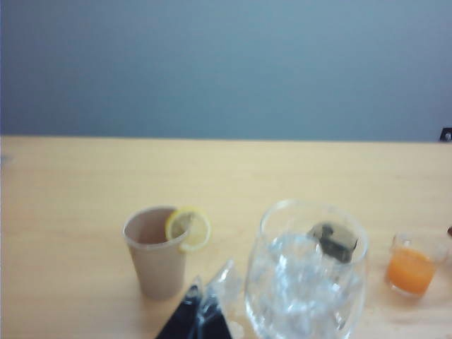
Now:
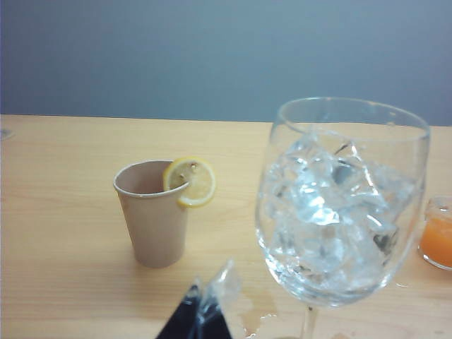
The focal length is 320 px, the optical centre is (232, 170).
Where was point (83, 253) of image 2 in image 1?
[94, 288]
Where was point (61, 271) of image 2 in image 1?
[77, 307]
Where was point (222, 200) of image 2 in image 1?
[216, 230]
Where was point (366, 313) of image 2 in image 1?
out of view
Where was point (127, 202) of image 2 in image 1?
[135, 252]
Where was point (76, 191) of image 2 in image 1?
[82, 222]
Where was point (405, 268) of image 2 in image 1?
[373, 294]
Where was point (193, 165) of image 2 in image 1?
[190, 217]
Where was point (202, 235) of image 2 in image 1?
[198, 267]
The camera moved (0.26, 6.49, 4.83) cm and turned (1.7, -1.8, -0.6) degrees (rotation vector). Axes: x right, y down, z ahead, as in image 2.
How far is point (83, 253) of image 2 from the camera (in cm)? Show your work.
In image 1: (94, 288)
Lens distortion: small
With the camera's turn undone = (94, 288) rotated by (-1.7, 1.8, 0.6) degrees = (103, 296)
Disparity in y = 296 - 253 = 43 px
Pixels from centre = 296 - 170 = 126 px
Depth = (focal length * move down - pixels from centre * move ahead) / disparity = (320 * 6.49 - 126 * 4.83) / 43 = (2076.8 - 608.58) / 43 = 1468.22 / 43 = 34.1 cm
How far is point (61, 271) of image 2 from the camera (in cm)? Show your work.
In image 1: (77, 307)
Lens distortion: small
With the camera's turn undone = (77, 307) rotated by (-1.7, 1.8, 0.6) degrees = (86, 315)
Disparity in y = 315 - 271 = 44 px
Pixels from centre = 315 - 170 = 145 px
Depth = (focal length * move down - pixels from centre * move ahead) / disparity = (320 * 6.49 - 145 * 4.83) / 44 = (2076.8 - 700.35) / 44 = 1376.45 / 44 = 31.3 cm
